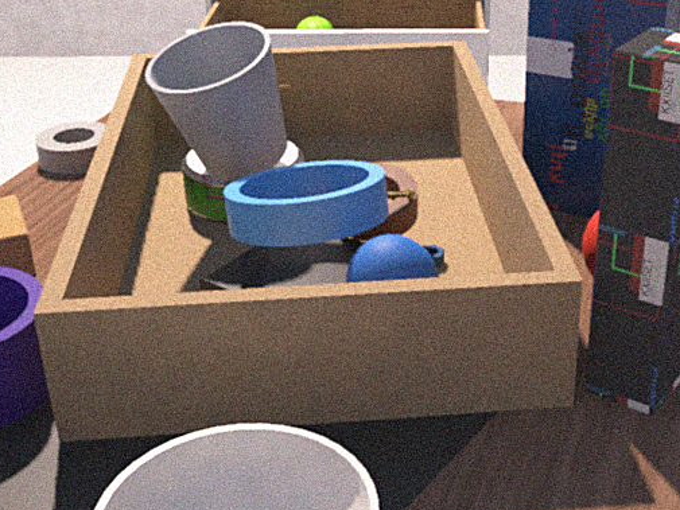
How far is the surface at (121, 249) to the surface at (217, 287)?
9.2cm
In this picture, how far from the camera is the surface at (257, 129)?
68.8cm
Range to the surface at (296, 420)?
54.6cm
The surface at (427, 385) or the surface at (121, 249): which one is farther away from the camera?
The surface at (121, 249)
